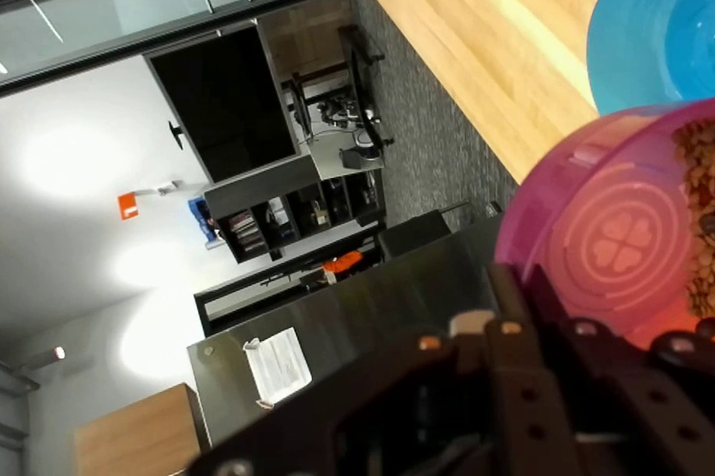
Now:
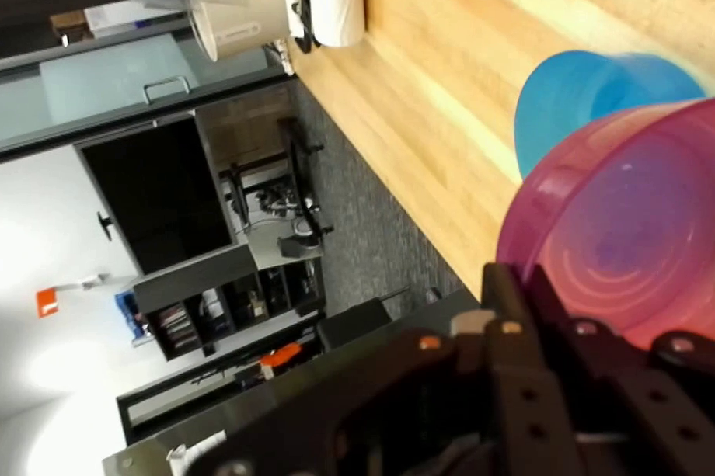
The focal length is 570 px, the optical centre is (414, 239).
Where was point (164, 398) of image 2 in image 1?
[236, 297]
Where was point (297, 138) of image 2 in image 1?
[357, 47]
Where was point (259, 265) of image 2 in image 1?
[322, 175]
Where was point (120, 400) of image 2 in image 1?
[197, 297]
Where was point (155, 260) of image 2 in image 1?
[224, 169]
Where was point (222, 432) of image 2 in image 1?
[290, 330]
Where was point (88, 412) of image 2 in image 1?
[169, 307]
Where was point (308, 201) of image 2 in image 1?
[368, 112]
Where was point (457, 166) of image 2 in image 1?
[525, 79]
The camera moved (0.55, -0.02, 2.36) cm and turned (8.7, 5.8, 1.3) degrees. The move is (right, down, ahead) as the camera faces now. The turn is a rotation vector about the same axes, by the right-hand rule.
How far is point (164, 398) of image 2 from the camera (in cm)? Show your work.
Same point in image 1: (236, 297)
Lens distortion: small
Corrected for the turn = (236, 297) rotated by (-8.7, -5.8, -1.3) degrees = (167, 396)
Shift in x = 167 − 164 = 3 px, too small to triangulate
Depth by eye ≈ 497.6 cm
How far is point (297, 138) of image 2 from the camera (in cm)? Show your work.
Same point in image 1: (357, 47)
Lens distortion: small
Corrected for the turn = (357, 47) rotated by (-8.7, -5.8, -1.3) degrees = (298, 139)
Shift in x = 298 − 297 = 1 px, too small to triangulate
Depth by eye ≈ 469.5 cm
